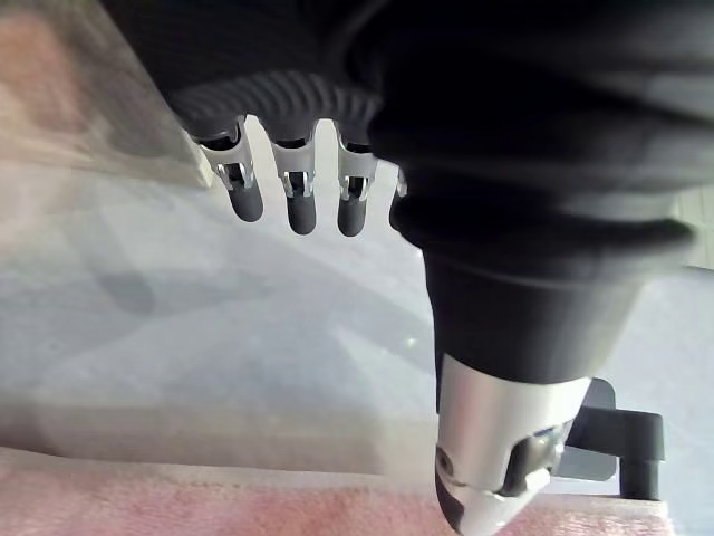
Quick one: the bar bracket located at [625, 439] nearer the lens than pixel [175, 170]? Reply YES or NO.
YES
